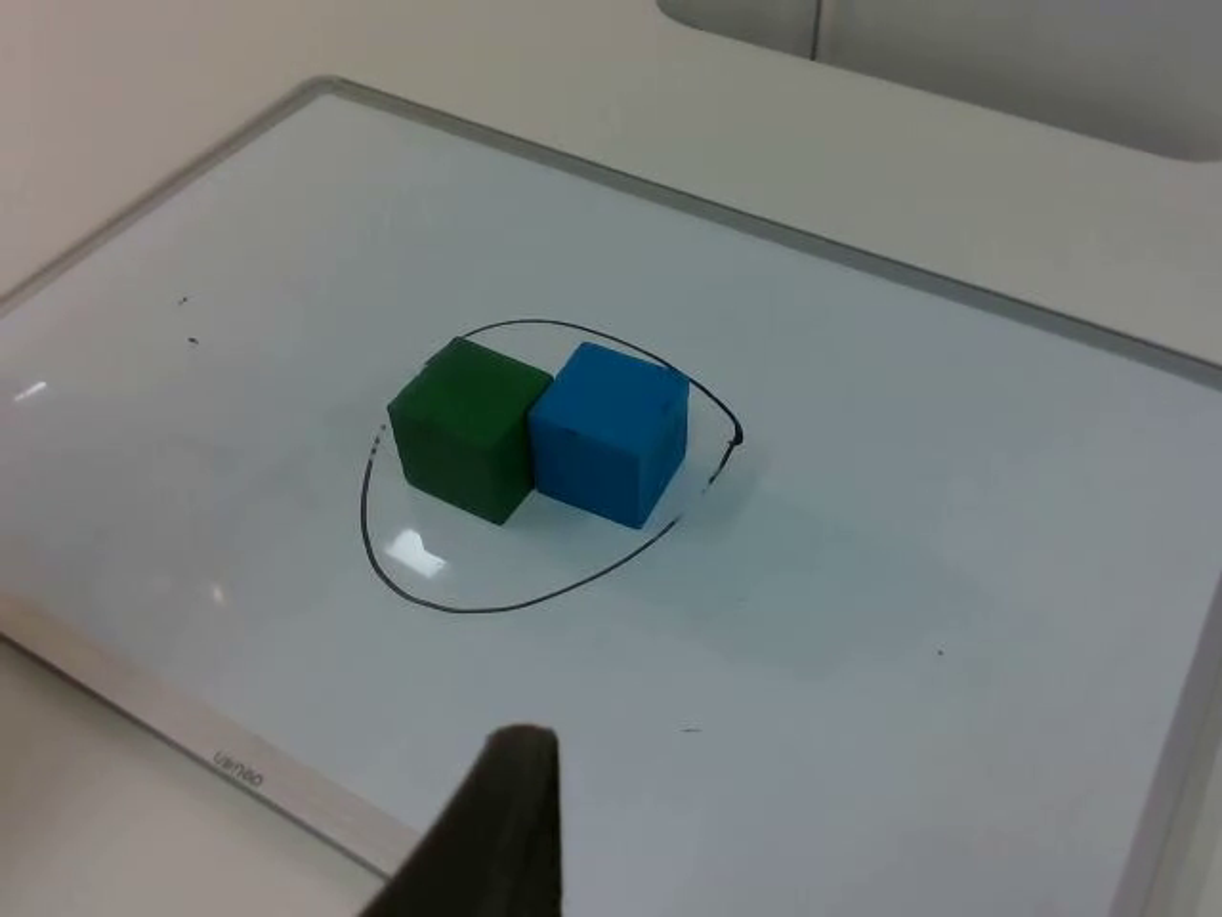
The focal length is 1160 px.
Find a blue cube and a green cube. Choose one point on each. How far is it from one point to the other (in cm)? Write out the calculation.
Blue cube: pixel (608, 425), depth ≈ 45.8 cm
Green cube: pixel (461, 415), depth ≈ 46.1 cm
Gap across the image ≈ 5.9 cm
Depth gap = 46.1 - 45.8 = 0.3 cm
Total distance = sqrt(gap across the image^2 + depth gap^2) = sqrt(5.9^2 + 0.3^2) = 5.9 cm
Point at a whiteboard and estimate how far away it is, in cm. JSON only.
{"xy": [902, 677], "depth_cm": 44.0}
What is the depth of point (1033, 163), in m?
0.681
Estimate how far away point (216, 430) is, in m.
0.529
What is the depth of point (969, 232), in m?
0.635
